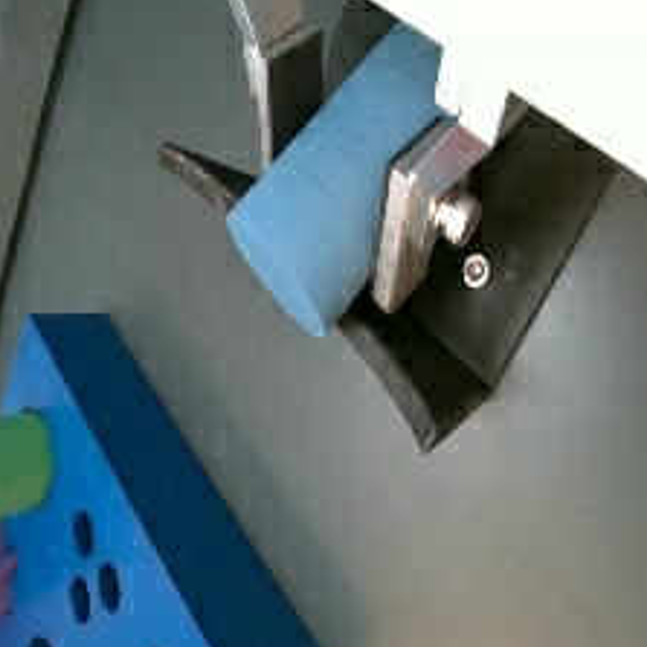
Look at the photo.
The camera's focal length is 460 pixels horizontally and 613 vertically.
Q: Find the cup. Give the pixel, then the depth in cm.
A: I'd need a view that shows the cup, and this one doesn't.
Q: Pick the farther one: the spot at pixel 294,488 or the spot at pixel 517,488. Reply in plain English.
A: The spot at pixel 294,488 is the farther one.
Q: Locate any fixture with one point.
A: 465,335
